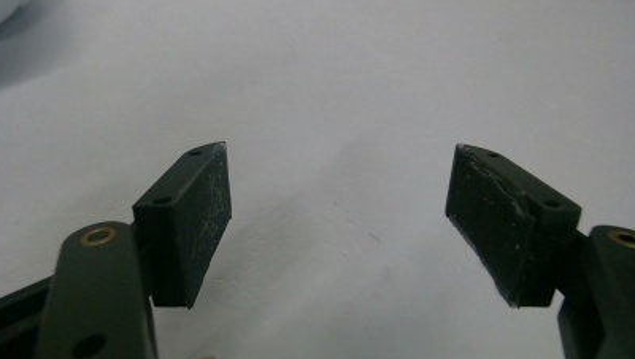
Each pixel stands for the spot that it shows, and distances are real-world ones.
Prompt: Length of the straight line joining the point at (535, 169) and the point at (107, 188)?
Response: 7.9in.

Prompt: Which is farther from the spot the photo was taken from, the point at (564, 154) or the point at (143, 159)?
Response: The point at (564, 154).

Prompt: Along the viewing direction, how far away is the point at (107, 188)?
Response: 5.2in.

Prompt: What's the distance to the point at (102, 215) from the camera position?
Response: 5.1in.

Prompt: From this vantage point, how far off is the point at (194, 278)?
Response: 3.2in.

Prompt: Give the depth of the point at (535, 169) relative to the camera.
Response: 7.1in.

